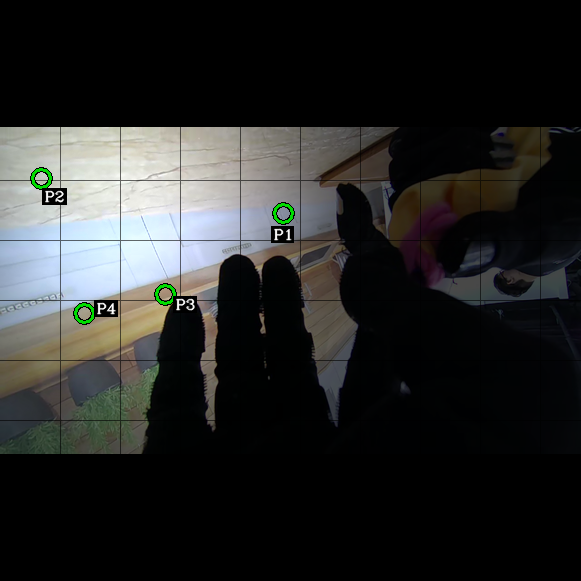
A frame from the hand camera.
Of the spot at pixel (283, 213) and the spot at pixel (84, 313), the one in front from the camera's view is the spot at pixel (84, 313).
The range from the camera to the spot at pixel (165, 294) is 44.1 cm.
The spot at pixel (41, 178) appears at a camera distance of 22.2 cm.
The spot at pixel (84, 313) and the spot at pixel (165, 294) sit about 11.7 cm from each other.
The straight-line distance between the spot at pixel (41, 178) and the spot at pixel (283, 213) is 52.6 cm.
